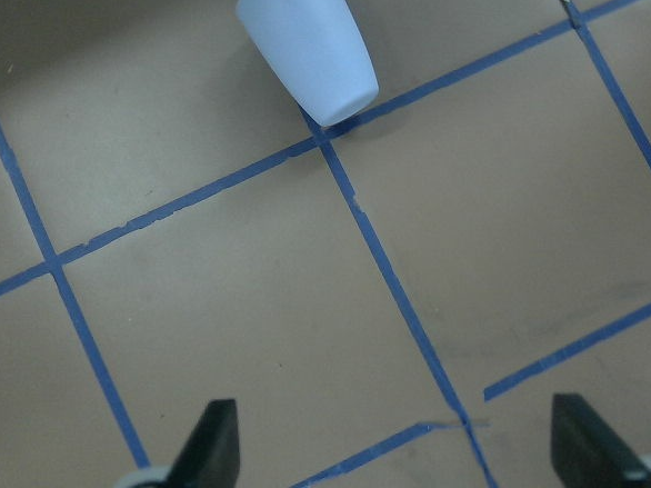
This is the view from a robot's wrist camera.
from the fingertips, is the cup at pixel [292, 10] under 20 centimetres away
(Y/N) N
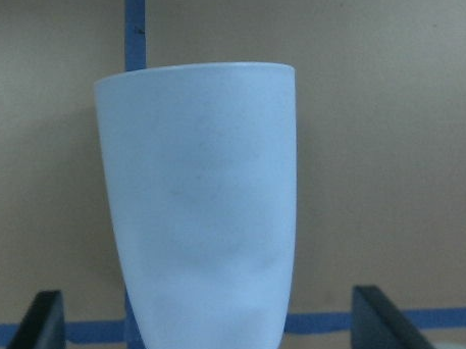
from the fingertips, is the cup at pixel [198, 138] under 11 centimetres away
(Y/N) Y
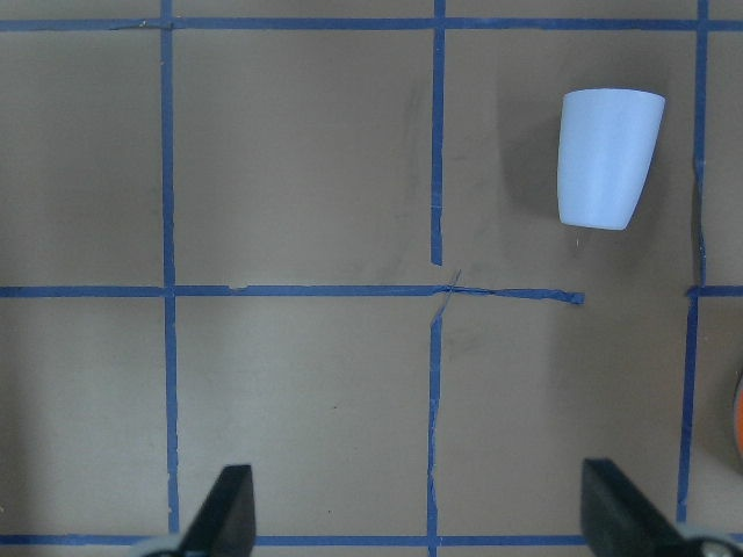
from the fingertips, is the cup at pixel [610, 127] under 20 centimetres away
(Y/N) N
